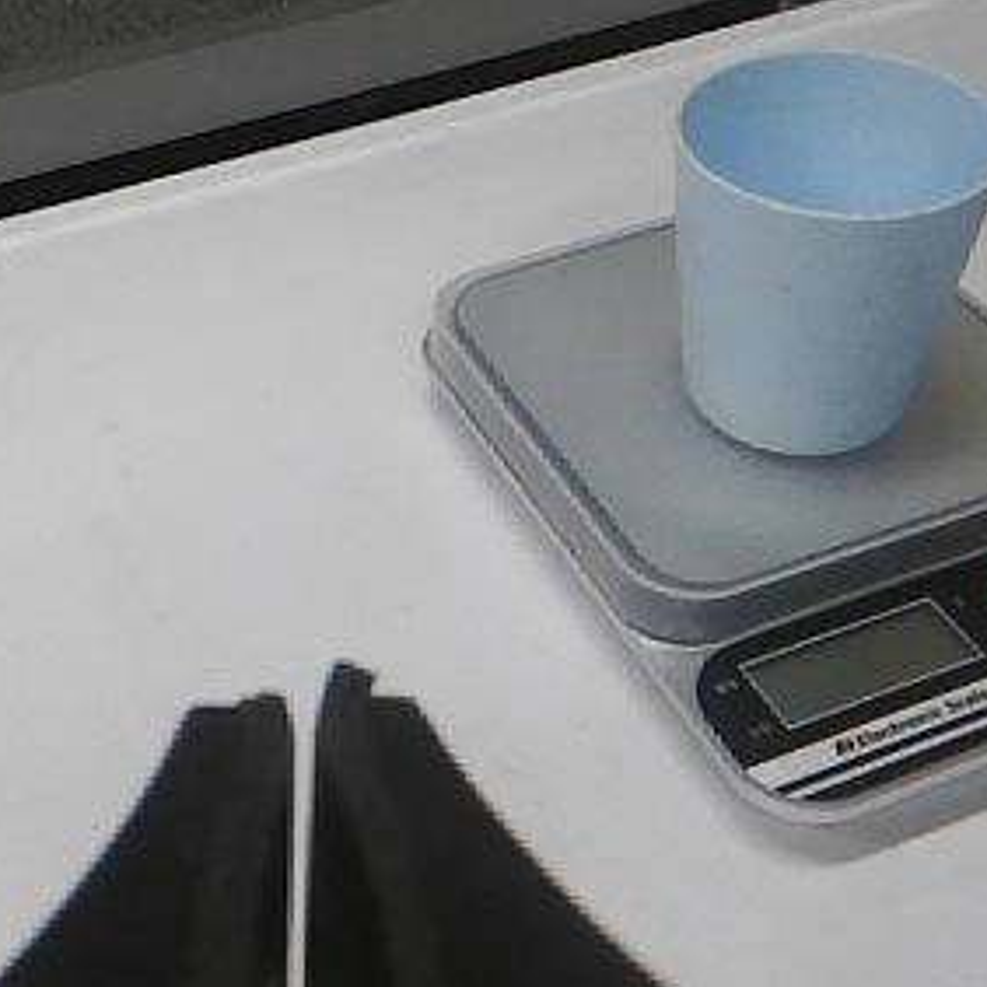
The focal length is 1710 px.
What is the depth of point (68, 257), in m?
0.603
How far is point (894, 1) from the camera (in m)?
0.698
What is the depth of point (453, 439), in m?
0.516
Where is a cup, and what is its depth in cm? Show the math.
Position in the image: (834, 169)
Edge pixels: (840, 50), (840, 449)
Size in pixels = 449 - 50 = 399 px
Real size: about 10.1 cm
Depth = focal length * real size / size in pixels = 1710 * 10.1 / 399 = 43.3 cm
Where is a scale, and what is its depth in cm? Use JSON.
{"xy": [904, 631], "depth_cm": 42.0}
